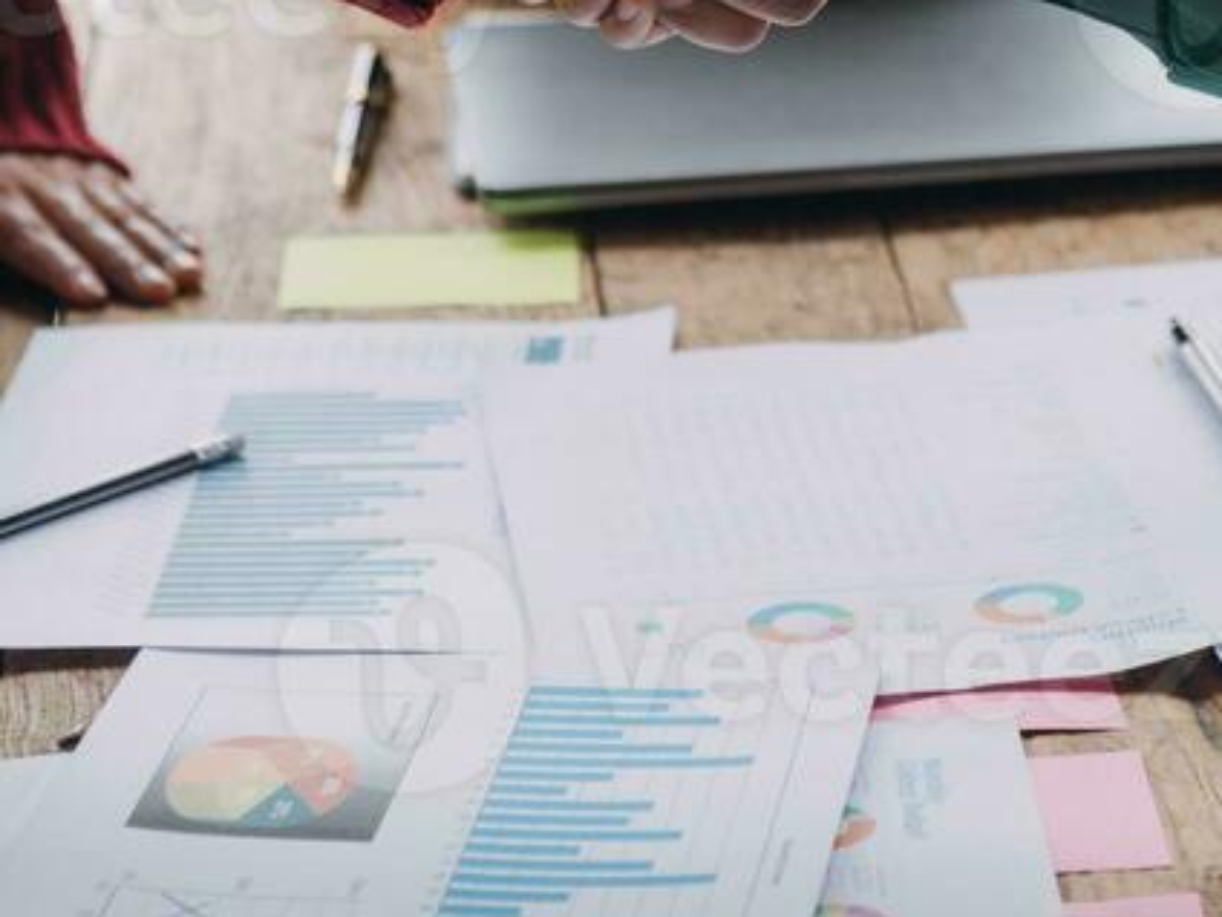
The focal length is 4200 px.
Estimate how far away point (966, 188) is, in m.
1.485
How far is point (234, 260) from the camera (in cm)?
143.9
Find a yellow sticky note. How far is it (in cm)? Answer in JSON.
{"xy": [433, 272], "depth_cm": 143.1}
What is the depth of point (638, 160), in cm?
147.1
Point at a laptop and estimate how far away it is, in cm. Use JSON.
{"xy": [831, 105], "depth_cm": 151.5}
